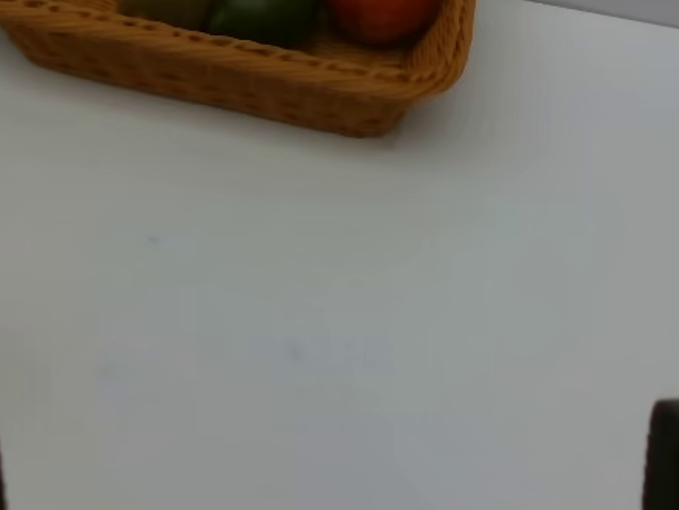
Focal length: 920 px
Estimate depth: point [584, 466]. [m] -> Its depth is about 0.437 m.
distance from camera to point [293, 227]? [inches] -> 20.0 in or so.
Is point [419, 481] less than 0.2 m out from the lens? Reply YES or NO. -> NO
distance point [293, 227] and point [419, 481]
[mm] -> Around 158 mm.
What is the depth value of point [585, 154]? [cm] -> 58.0 cm, roughly.
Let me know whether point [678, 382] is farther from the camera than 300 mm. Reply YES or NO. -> YES
